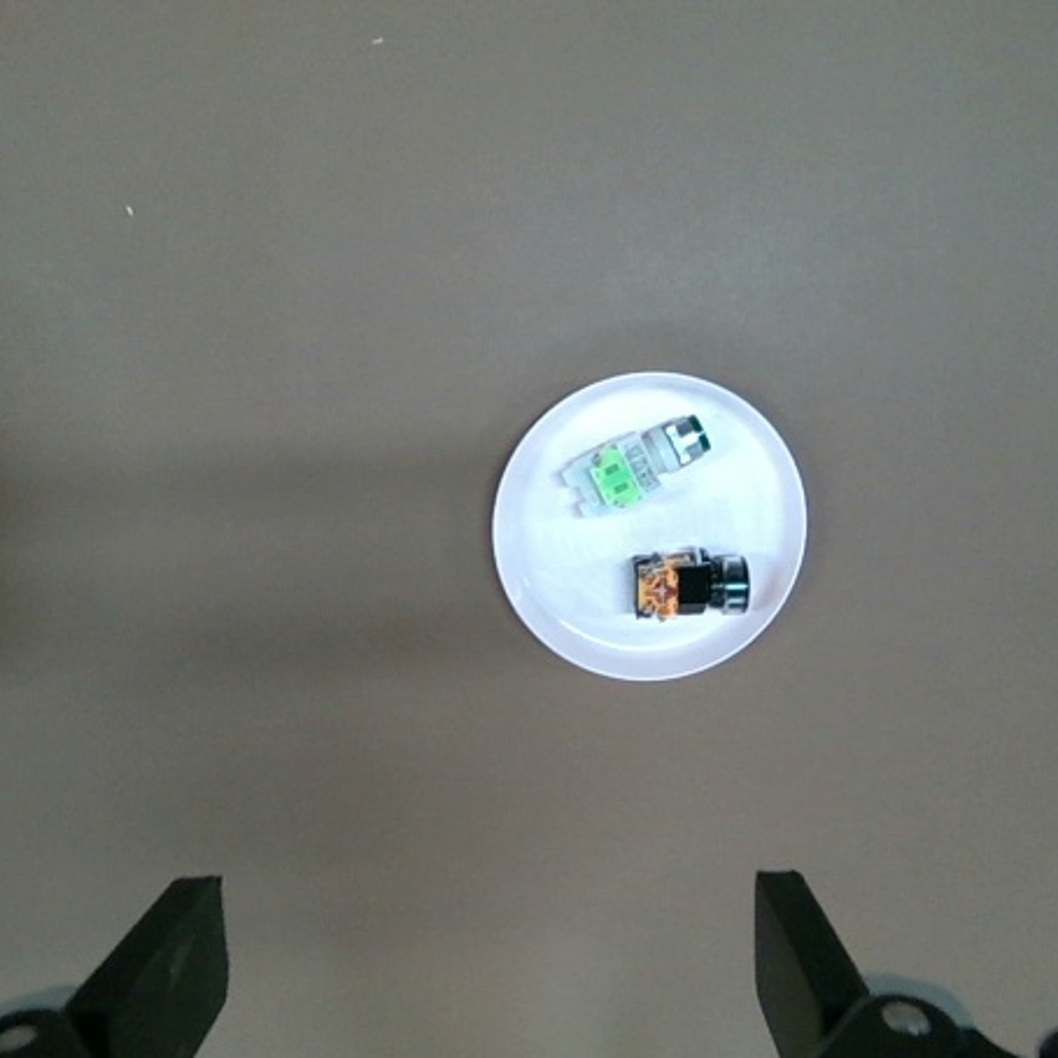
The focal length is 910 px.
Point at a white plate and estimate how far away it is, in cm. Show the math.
Location: (737, 502)
Edge pixels: (492, 526), (805, 526)
Apparent span = 805 - 492 = 313 px
Actual span ≈ 18.4 cm
Depth = focal length × actual span / apparent span = 910 × 18.4 / 313 = 53.5 cm
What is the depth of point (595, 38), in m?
0.484
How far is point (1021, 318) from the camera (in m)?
0.520
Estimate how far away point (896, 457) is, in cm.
53.8
